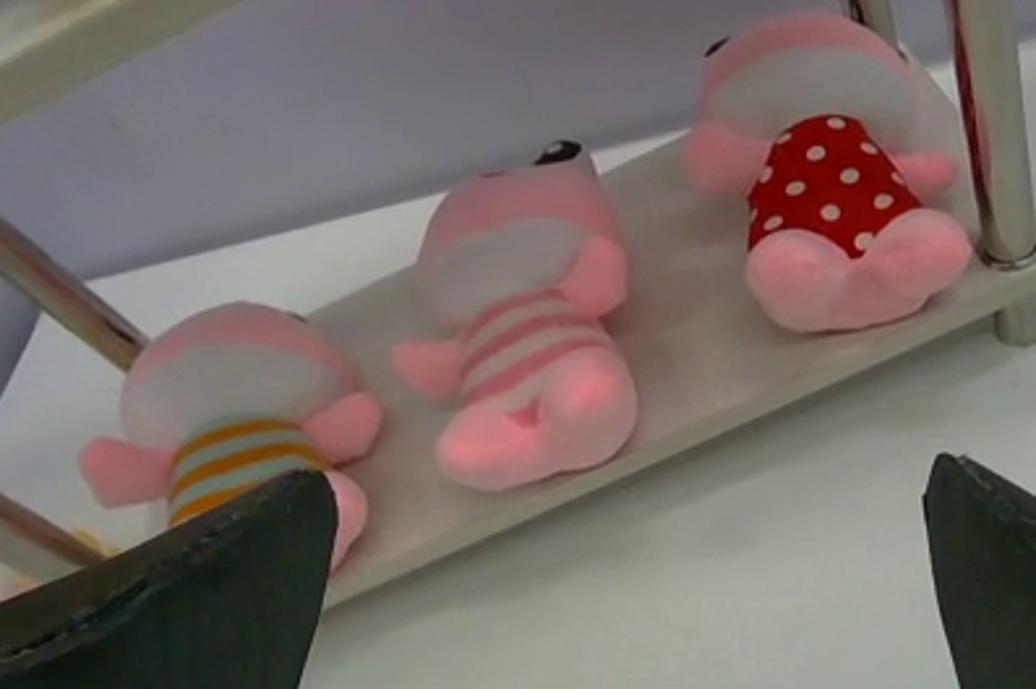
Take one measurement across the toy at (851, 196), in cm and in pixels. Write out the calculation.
True size ≈ 15.5 cm
Endpoints: (757, 27), (914, 310)
Apparent size = √((914 - 757)² + (310 - 27)²) = 324 px
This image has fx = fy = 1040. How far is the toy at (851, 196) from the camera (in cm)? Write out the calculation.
Distance from the camera = focal length × true size / apparent size = 1040 × 15.5 / 324 = 49.8 cm
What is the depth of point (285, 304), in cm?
75.6
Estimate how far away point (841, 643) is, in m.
0.465
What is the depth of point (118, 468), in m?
0.478
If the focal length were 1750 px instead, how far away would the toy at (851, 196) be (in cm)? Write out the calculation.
Distance from the camera = focal length × true size / apparent size = 1750 × 15.5 / 324 = 83.7 cm
